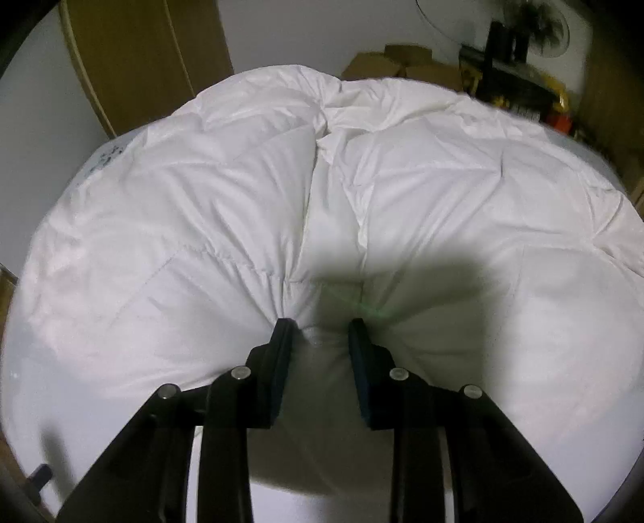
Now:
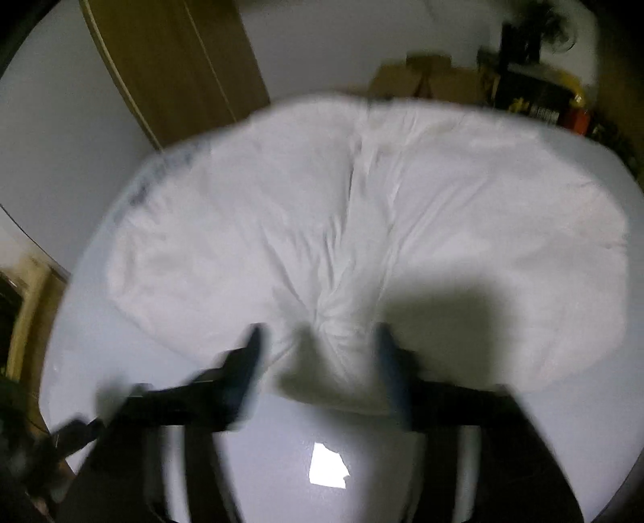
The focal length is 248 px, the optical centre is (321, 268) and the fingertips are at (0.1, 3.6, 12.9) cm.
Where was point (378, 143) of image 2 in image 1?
[348, 126]
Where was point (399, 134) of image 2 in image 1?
[375, 114]
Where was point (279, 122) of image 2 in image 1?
[230, 90]
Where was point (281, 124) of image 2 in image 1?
[232, 92]
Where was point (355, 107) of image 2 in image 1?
[323, 79]
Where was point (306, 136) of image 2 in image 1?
[262, 107]
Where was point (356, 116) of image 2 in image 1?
[324, 89]
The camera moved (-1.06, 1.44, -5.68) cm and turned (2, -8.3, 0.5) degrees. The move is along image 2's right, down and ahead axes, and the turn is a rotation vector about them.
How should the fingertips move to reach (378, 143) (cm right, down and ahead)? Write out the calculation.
Match in image 1: (348, 126)
Lens distortion: too large to triangulate
Depth by eye ~ 21.1 cm
Right of the camera ~ 5.5 cm
Down from the camera ~ -11.9 cm
From the fingertips = (right, down, depth) - fingertips = (5.5, -11.9, 21.1) - (0.1, 3.6, 12.9) = (5.4, -15.5, 8.2) cm
Would closing now pinch that exact spot? no
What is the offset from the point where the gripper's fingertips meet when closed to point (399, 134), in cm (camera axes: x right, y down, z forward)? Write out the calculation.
Match in image 1: (375, 114)
Lens distortion: too large to triangulate
Depth by eye ~ 21.6 cm
Right of the camera ~ 7.9 cm
Down from the camera ~ -13.6 cm
From the fingertips = (right, down, depth) - fingertips = (7.9, -13.6, 21.6) - (0.1, 3.6, 12.9) = (7.8, -17.2, 8.7) cm
Would closing now pinch that exact spot? no
